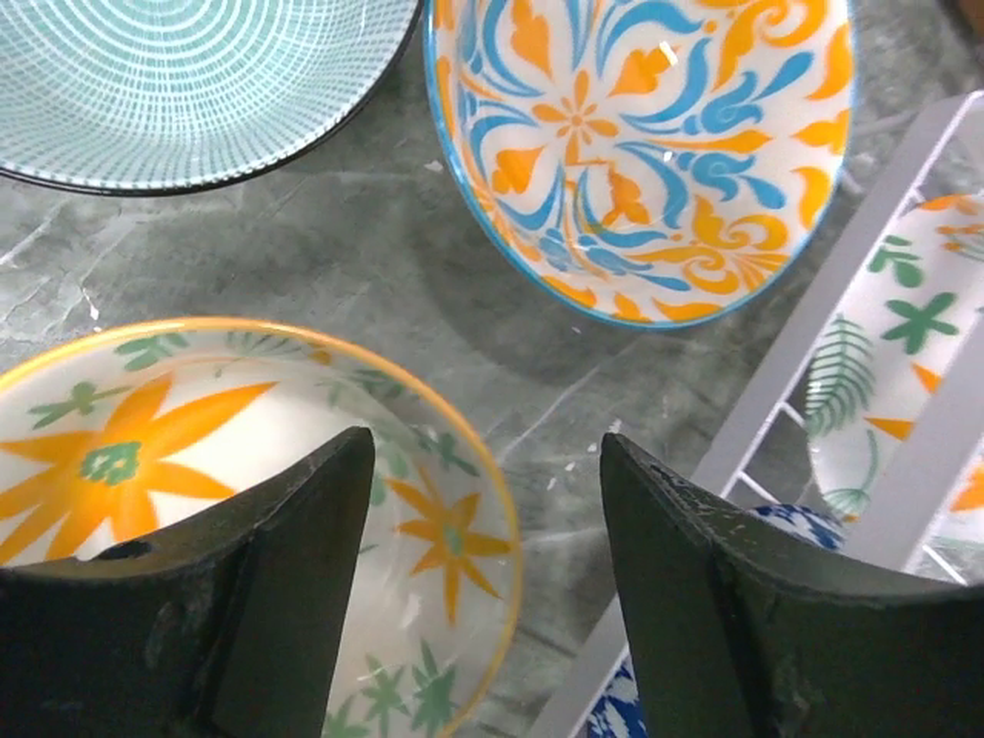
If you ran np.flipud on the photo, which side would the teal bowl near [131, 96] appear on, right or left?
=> Left.
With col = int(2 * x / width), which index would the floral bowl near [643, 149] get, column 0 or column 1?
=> Column 1.
